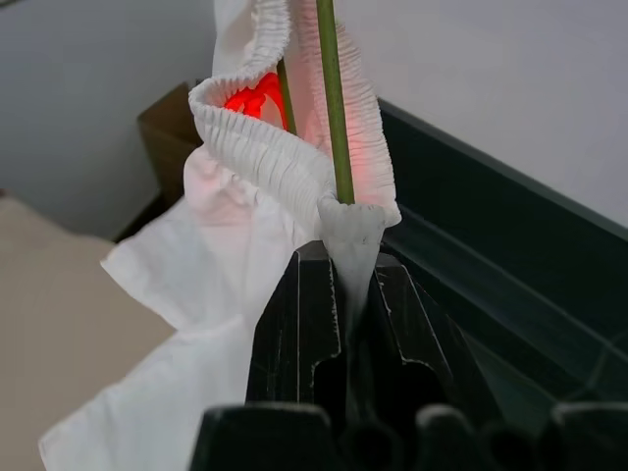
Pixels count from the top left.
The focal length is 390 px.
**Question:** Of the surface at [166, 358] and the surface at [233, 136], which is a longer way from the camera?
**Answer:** surface at [166, 358]

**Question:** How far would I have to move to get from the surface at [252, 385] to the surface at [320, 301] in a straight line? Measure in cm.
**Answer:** 1.7

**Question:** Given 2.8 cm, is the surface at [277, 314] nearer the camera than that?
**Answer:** nope

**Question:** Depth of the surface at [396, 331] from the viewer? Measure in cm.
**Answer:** 6.2

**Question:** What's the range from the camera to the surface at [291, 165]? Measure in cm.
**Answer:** 10.7

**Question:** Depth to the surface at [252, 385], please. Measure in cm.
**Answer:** 5.9

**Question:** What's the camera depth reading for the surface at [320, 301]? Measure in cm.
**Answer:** 6.5

